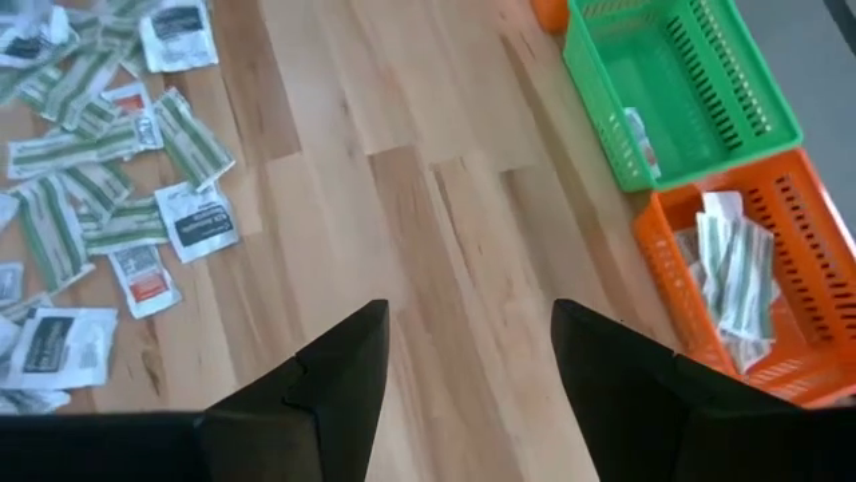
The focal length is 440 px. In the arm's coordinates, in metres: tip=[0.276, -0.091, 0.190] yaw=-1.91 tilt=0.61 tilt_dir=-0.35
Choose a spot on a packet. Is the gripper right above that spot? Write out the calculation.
Packet: at (194, 212)
Where the gripper would land: (449, 338)
Offset right in the image ~ -0.183 m
Offset up in the image ~ 0.087 m
Image right, in the arm's axes = (cos(yaw), sin(yaw)) = (cos(-1.91), sin(-1.91)) = (-0.333, -0.943)
Image up, in the arm's axes = (-sin(yaw), cos(yaw)) = (0.943, -0.333)
Move = offset right * image right + offset up * image up = -0.183 * (-0.333, -0.943) + 0.087 * (0.943, -0.333) = (0.143, 0.144) m
New position = tip + move = (0.276, -0.091) + (0.143, 0.144) = (0.419, 0.053) m
Distance to move = sqrt(0.143**2 + 0.144**2) = 0.203 m
Lined up (within 0.02 m)? 0.203 >= 0.02, so no
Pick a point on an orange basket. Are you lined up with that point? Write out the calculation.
Orange basket: at (807, 372)
Where the gripper would land: (449, 338)
Offset right in the image ~ 0.233 m
Offset up in the image ~ -0.022 m
Image right, in the arm's axes = (cos(yaw), sin(yaw)) = (cos(-1.91), sin(-1.91)) = (-0.333, -0.943)
Image up, in the arm's axes = (-sin(yaw), cos(yaw)) = (0.943, -0.333)
Move = offset right * image right + offset up * image up = 0.233 * (-0.333, -0.943) + (-0.022) * (0.943, -0.333) = (-0.098, -0.212) m
New position = tip + move = (0.276, -0.091) + (-0.098, -0.212) = (0.178, -0.303) m
Distance to move = sqrt((-0.098)**2 + (-0.212)**2) = 0.234 m
Lined up (within 0.02 m)? 0.234 >= 0.02, so no
